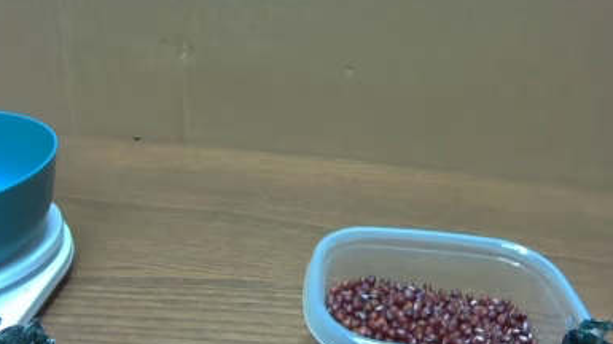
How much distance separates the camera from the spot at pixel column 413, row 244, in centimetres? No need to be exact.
Looking through the camera, the spot at pixel column 413, row 244 is about 35 cm away.
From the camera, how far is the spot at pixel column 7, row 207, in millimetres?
From the lens, the spot at pixel column 7, row 207 is about 312 mm away.
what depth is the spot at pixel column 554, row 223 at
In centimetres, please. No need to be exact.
The spot at pixel column 554, row 223 lies at roughly 53 cm from the camera.
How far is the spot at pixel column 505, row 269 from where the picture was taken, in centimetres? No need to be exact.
In this image, the depth of the spot at pixel column 505, row 269 is roughly 34 cm.
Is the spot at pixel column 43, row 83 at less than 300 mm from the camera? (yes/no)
No.
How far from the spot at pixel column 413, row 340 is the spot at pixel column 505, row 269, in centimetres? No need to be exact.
The distance from the spot at pixel column 505, row 269 to the spot at pixel column 413, row 340 is 9 cm.
